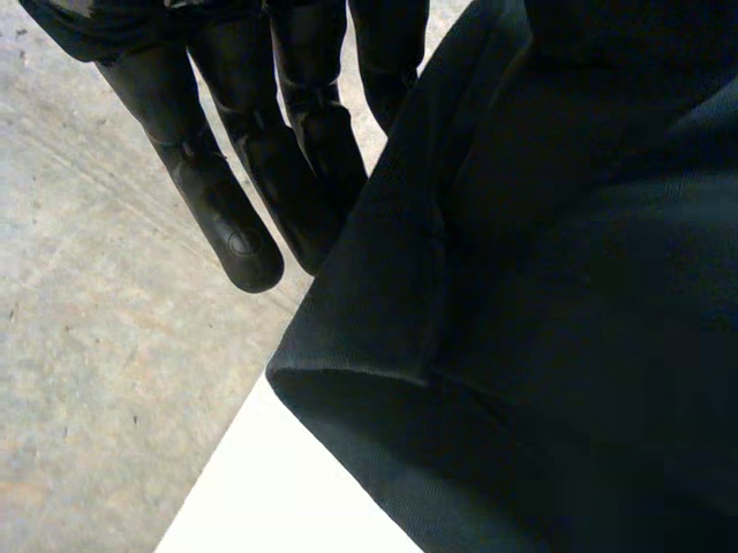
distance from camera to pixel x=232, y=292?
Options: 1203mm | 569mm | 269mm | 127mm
569mm
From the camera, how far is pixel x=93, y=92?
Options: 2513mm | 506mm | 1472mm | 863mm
506mm
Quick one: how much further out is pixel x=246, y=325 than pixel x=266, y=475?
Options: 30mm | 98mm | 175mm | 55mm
175mm
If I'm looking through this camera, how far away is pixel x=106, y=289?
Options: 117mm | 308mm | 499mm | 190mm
499mm
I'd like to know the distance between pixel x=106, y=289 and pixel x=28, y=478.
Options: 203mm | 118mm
203mm
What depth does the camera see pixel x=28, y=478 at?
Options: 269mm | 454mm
454mm
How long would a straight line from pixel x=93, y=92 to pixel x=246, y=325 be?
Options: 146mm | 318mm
318mm
